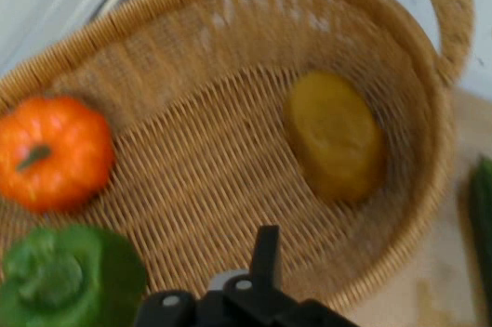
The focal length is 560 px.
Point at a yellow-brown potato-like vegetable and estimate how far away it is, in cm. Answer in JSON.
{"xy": [335, 137], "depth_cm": 35.6}
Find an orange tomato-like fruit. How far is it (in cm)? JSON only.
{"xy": [51, 152], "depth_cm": 36.9}
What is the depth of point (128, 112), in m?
0.424
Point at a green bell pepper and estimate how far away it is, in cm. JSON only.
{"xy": [65, 281], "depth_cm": 32.1}
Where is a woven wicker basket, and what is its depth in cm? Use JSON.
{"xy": [409, 60], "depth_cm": 35.3}
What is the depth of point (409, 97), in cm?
36.0
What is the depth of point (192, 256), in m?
0.382
